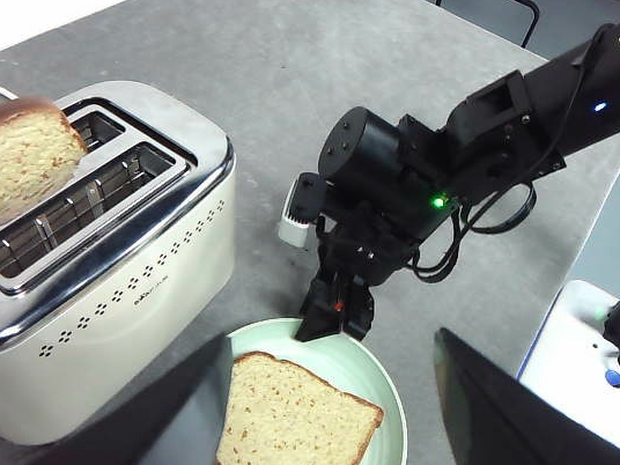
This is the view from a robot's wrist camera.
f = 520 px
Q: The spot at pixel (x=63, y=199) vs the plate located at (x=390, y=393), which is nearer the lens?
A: the spot at pixel (x=63, y=199)
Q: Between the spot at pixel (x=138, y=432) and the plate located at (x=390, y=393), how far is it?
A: ~40.6 cm
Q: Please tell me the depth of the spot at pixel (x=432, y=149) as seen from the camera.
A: ~37.1 cm
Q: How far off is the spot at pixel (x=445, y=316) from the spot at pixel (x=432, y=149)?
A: ~25.7 cm
